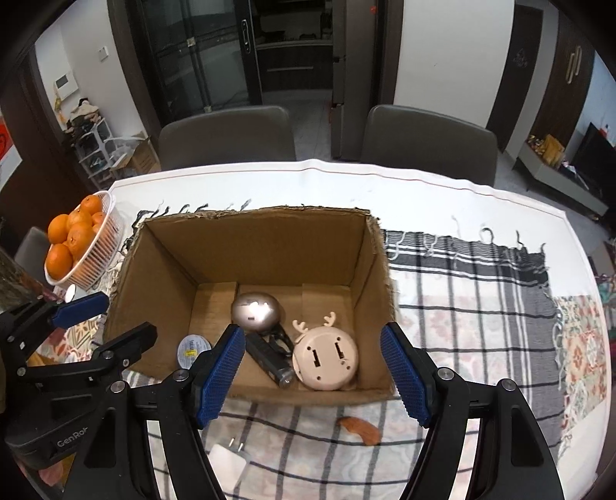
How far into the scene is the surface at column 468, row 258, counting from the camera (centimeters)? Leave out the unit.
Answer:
33.7
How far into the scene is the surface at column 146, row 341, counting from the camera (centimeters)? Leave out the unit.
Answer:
12.2
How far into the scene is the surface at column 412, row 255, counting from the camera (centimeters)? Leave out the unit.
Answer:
34.5
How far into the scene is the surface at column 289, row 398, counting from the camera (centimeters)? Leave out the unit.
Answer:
12.6
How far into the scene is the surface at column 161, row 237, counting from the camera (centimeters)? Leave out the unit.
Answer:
22.2
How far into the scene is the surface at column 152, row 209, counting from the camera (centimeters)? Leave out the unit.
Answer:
43.3
